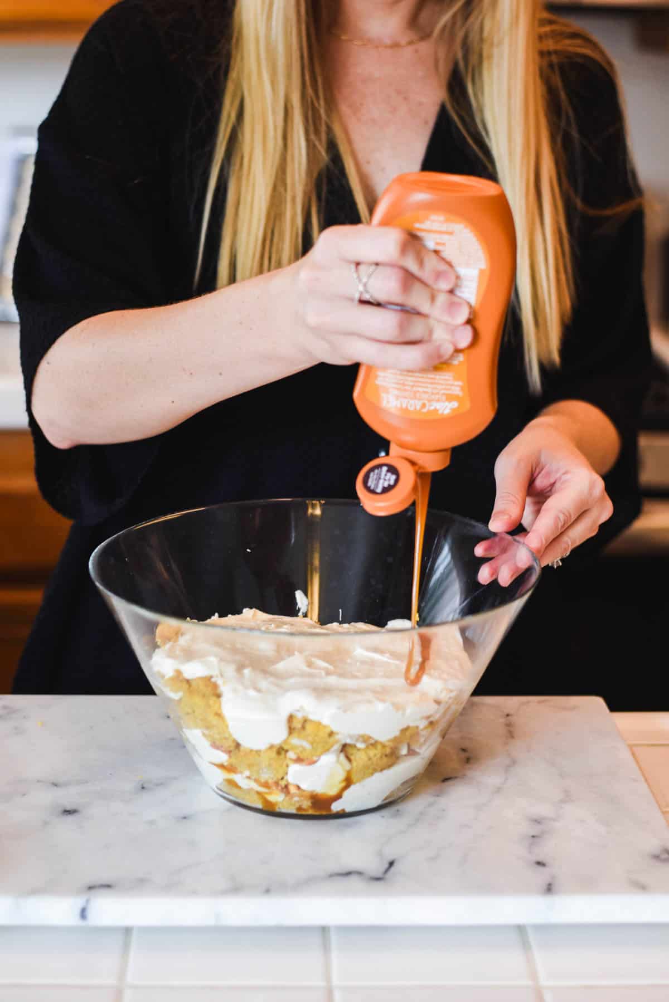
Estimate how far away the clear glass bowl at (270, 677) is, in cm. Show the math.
Edges: (89, 573), (539, 573)
Real size ≈ 30.5 cm
Size in the image = 539 − 89 = 450 px
Focal length ≈ 1040 px
Depth = focal length × real size ÷ size in the image = 1040 × 30.5 ÷ 450 = 70.5 cm
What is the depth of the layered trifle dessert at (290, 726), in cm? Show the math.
Edges: (150, 660), (466, 686)
Real size ≈ 21.5 cm
Size in the image = √((466 − 150)² + (686 − 660)²) = 317 px
Depth = focal length × real size ÷ size in the image = 1040 × 21.5 ÷ 317 = 70.5 cm
